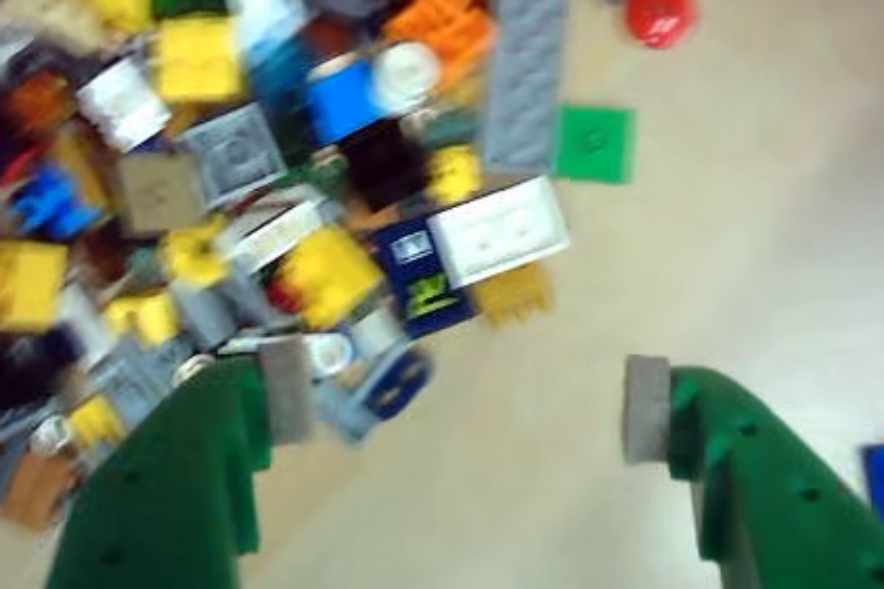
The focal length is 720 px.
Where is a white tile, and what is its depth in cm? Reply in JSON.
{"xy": [497, 235], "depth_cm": 17.7}
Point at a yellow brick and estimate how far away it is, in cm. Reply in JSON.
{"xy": [329, 271], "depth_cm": 17.6}
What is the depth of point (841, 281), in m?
0.173
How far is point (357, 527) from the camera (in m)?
0.177
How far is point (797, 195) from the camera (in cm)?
17.7
